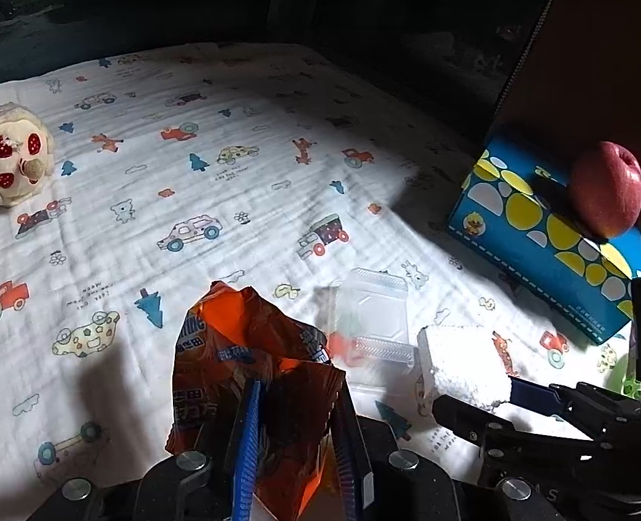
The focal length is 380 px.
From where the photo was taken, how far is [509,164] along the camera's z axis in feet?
1.069

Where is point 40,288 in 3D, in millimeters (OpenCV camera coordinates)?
(-197, 15, 213)

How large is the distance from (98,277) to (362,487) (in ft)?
0.777

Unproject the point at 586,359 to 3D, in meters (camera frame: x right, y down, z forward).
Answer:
(0.262, 0.088, 0.293)

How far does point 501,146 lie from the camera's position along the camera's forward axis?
353 millimetres

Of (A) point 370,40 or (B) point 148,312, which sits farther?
(A) point 370,40

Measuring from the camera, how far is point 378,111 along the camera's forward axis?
0.532m

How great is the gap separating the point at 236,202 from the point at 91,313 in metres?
0.155

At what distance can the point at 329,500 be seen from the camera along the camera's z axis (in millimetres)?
177

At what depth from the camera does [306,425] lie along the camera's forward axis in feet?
0.356

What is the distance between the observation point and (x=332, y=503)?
176mm

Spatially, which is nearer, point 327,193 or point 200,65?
point 327,193

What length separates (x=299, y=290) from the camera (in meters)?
0.271

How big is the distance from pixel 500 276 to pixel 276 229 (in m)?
0.220

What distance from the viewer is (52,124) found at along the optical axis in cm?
34.3

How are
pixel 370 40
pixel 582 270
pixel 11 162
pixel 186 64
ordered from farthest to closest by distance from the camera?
pixel 370 40 → pixel 186 64 → pixel 582 270 → pixel 11 162

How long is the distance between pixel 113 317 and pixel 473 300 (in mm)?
283

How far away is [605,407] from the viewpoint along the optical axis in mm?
162

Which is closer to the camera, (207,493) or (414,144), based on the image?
(207,493)

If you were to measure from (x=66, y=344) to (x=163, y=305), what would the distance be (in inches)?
2.80

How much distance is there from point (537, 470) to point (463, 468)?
9.5 cm

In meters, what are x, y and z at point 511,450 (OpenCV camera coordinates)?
(0.089, 0.083, 0.140)

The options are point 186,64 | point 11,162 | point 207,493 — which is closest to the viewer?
point 207,493
